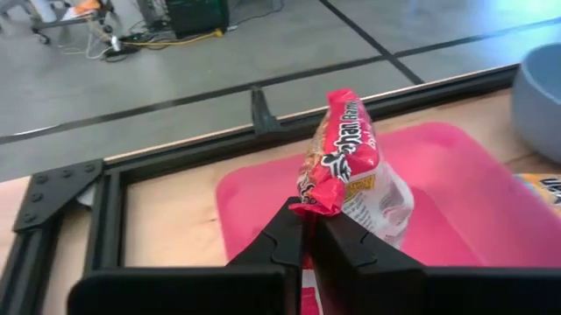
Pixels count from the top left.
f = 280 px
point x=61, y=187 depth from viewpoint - 24.0 centimeters
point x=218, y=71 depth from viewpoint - 210.2 centimeters
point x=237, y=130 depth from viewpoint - 28.9 centimeters
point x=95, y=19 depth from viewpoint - 254.8 centimeters
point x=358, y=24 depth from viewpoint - 253.7 centimeters
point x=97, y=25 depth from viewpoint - 252.5 centimeters
